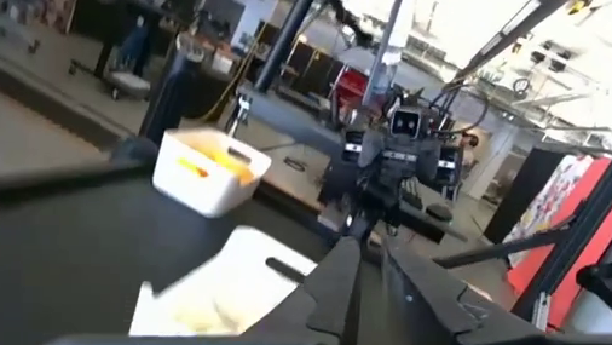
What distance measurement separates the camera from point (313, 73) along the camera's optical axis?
13.839ft

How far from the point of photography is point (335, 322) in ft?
0.20

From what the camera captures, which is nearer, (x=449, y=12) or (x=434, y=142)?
(x=434, y=142)

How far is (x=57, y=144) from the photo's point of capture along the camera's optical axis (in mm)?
2449

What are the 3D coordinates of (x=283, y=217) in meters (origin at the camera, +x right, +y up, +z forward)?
(-0.043, -0.089, 0.778)

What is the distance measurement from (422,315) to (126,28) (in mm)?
4748

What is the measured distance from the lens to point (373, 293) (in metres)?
0.61

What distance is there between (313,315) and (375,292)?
596mm

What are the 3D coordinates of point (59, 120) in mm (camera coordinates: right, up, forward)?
(-1673, 352, 2801)

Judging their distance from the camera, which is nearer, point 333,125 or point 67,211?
point 67,211

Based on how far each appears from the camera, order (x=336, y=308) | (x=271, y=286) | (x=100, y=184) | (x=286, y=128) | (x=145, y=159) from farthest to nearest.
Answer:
(x=286, y=128) > (x=145, y=159) > (x=100, y=184) > (x=271, y=286) > (x=336, y=308)

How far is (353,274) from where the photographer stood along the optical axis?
8.0cm

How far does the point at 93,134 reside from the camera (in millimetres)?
2841

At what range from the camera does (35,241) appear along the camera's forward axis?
0.39 metres

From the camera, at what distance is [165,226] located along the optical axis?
527mm

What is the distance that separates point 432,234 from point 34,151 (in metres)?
2.19

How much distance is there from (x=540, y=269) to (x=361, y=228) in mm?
352

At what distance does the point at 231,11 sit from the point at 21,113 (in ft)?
9.26

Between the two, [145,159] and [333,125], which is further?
[333,125]

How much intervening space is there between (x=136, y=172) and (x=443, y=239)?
0.94 m

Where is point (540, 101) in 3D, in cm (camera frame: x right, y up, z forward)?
(293.4, 89.7, 470.2)

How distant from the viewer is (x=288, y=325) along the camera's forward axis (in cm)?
6.1

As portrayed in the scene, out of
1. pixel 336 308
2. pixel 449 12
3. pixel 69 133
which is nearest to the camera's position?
pixel 336 308
